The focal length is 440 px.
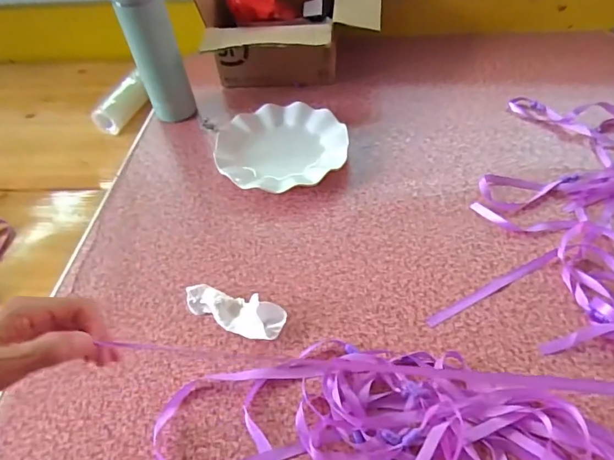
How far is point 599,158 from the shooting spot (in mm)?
571

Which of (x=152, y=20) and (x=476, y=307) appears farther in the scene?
(x=152, y=20)

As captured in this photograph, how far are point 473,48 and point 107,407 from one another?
31.15 inches

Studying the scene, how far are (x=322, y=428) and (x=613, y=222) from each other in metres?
0.404

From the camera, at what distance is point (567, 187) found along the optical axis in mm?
542

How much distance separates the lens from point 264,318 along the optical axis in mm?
442

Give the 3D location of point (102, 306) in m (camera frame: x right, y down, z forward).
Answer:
(-0.224, 0.084, 0.483)

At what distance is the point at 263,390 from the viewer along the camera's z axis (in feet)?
1.360

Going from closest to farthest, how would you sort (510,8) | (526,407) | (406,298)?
(526,407), (406,298), (510,8)

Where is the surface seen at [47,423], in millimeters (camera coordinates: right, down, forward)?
(-239, 178, 406)

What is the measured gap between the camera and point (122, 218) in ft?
1.854

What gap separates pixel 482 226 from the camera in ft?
1.707

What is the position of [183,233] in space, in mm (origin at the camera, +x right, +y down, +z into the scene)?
(-152, 4, 544)

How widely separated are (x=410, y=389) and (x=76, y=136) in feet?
2.188

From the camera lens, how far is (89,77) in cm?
86.1

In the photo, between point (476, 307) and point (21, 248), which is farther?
point (21, 248)

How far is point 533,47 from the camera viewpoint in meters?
0.772

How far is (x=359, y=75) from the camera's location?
2.506 ft

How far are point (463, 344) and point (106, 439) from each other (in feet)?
1.119

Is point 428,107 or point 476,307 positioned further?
point 428,107

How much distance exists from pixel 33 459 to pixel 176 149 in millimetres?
418

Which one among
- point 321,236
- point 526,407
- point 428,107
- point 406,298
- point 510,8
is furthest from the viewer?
point 510,8

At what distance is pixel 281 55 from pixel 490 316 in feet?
1.632
